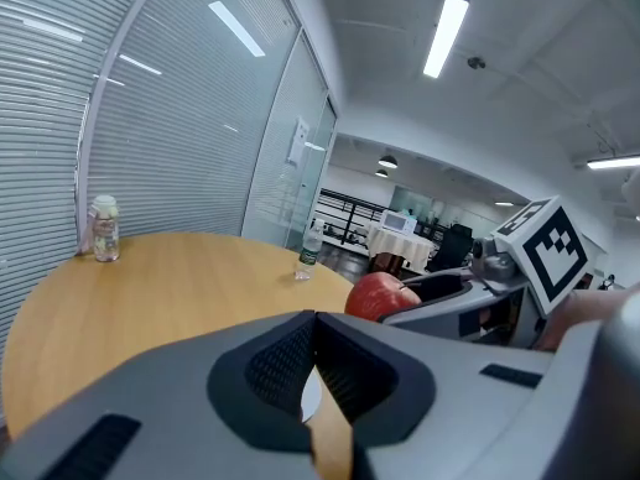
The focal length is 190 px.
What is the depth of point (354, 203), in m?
3.637
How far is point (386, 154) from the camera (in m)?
4.090
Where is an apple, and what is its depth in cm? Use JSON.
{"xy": [383, 297], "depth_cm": 15.4}
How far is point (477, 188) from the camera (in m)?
3.601
